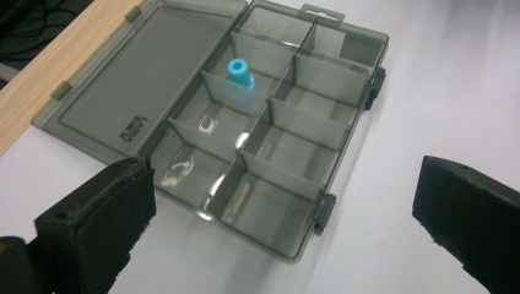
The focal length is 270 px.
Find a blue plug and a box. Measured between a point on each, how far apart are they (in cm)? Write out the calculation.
Blue plug: pixel (242, 72), depth ≈ 22.3 cm
Box: pixel (288, 116), depth ≈ 21.5 cm
Offset across the image ≈ 5.4 cm
Depth offset = 22.3 - 21.5 = 0.8 cm
Distance = sqrt(offset across the image^2 + depth offset^2) = sqrt(5.4^2 + 0.8^2) = 5.5 cm
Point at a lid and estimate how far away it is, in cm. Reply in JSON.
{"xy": [140, 80], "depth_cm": 27.4}
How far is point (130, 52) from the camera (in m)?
0.291
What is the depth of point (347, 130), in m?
0.189
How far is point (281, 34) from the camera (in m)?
0.274
